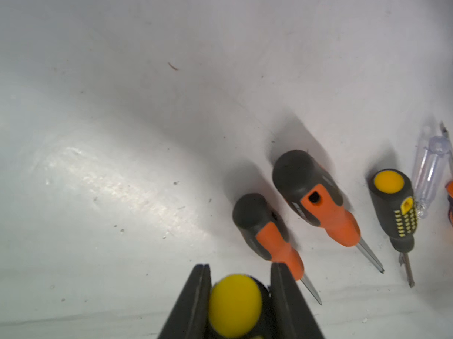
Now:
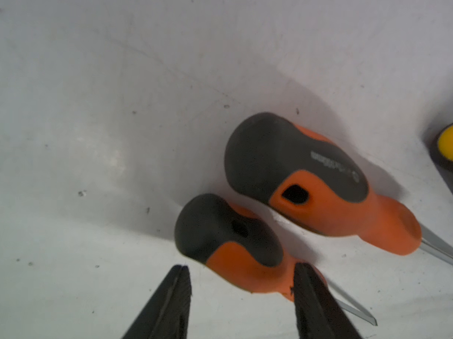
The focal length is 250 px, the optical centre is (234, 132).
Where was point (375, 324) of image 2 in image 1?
[321, 304]
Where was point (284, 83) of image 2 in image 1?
[305, 134]
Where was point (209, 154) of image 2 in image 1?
[255, 169]
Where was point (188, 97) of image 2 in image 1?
[256, 133]
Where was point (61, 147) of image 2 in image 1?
[177, 151]
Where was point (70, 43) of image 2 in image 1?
[207, 93]
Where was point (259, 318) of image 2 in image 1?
hidden
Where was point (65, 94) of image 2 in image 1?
[192, 121]
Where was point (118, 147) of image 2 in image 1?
[208, 156]
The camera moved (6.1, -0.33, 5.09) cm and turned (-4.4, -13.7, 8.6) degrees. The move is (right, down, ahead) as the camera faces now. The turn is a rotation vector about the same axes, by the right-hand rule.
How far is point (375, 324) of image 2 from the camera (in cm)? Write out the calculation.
In image 1: (321, 304)
Lens distortion: small, but non-square pixels can throw off triangulation
Depth by eye ≈ 16.7 cm
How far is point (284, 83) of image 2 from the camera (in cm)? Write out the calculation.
In image 1: (305, 134)
Lens distortion: small
Without the rotation = (305, 134) rotated by (4.4, 13.7, -8.6) degrees = (374, 97)
Shift in x = 374 - 284 = 90 px
Pixels from centre = 374 - 234 = 140 px
Depth = (focal length · move right - pixels from centre · move ahead) / shift = (250 · 6.1 - 140 · 5.09) / 90 = (1525 - 712.6) / 90 = 812.4 / 90 = 9.0 cm
